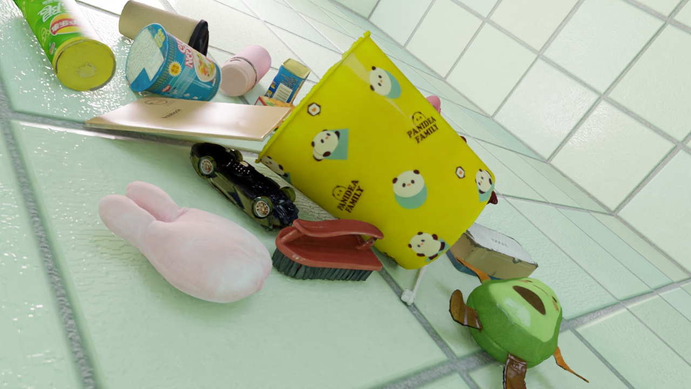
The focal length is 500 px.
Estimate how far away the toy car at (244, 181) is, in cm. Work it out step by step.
Opposite edges: (193, 144), (294, 220)
True size parallel to the image plane ≈ 15.5 cm
Apparent size = √((294 − 193)² + (220 − 144)²) = 126 px
Distance from the camera = focal length × true size / apparent size = 500 × 15.5 / 126 = 61.5 cm
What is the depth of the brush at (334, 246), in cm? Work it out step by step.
Opposite edges: (272, 259), (380, 261)
True size parallel to the image plane ≈ 12.6 cm
Apparent size = √((380 − 272)² + (261 − 259)²) = 108 px
Distance from the camera = focal length × true size / apparent size = 500 × 12.6 / 108 = 58.3 cm
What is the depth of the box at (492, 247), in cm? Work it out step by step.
Opposite edges: (456, 241), (532, 273)
True size parallel to the image plane ≈ 14.4 cm
Apparent size = √((532 − 456)² + (273 − 241)²) = 82 px
Distance from the camera = focal length × true size / apparent size = 500 × 14.4 / 82 = 87.8 cm
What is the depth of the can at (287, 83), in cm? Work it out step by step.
Opposite edges: (298, 61), (276, 100)
True size parallel to the image plane ≈ 8.7 cm
Apparent size = √((298 − 276)² + (100 − 61)²) = 45 px
Distance from the camera = focal length × true size / apparent size = 500 × 8.7 / 45 = 96.7 cm
